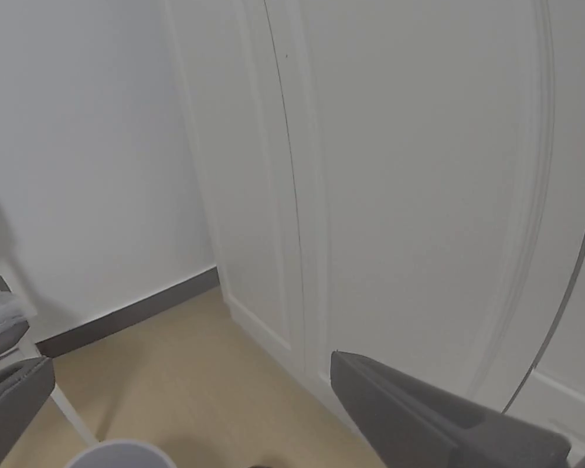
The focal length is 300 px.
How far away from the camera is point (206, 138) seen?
68.3 cm

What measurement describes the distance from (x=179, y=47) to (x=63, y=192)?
21.66 inches

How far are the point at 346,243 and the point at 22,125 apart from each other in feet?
2.88

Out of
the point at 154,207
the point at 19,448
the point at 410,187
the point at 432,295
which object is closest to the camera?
the point at 410,187

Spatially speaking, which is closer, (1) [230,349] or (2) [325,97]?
(2) [325,97]

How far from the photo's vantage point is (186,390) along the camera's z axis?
785 millimetres

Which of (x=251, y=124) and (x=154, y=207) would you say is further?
(x=154, y=207)

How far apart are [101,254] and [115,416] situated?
51.4cm

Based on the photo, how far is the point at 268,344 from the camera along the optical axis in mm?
879

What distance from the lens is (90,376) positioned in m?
0.78

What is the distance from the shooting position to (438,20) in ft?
0.83

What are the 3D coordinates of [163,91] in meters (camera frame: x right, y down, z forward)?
(-0.396, -0.465, 0.850)

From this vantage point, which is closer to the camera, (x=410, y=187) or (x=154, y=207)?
(x=410, y=187)

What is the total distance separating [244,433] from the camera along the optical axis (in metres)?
0.68

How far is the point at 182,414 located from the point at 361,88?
2.728 ft

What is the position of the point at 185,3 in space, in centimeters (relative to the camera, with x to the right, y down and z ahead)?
(-19.4, -49.3, 51.1)

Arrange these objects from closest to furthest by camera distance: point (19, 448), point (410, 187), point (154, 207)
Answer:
point (410, 187) < point (19, 448) < point (154, 207)

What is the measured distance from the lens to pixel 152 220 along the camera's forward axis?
95.6cm

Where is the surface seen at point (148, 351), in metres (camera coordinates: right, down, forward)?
(-0.458, 0.410, 0.908)

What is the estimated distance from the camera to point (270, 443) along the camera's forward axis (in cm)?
66.4

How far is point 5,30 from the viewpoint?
45.5cm

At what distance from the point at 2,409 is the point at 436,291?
0.43 m

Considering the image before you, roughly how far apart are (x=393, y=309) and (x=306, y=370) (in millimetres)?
372
